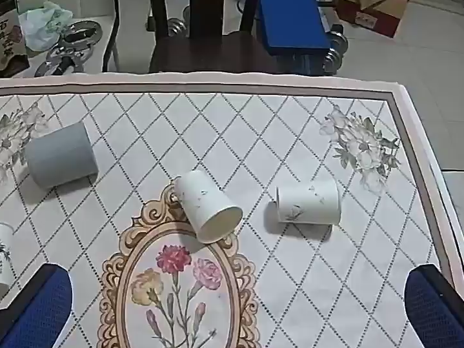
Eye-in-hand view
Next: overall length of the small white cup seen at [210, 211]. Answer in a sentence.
I'd put the small white cup seen at [210, 211] at 10.4 centimeters.
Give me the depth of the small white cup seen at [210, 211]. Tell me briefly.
About 52.4 centimeters from the camera.
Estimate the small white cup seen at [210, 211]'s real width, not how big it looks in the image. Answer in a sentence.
It measures about 6.0 centimeters.
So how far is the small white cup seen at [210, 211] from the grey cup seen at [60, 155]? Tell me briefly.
~24.0 centimeters
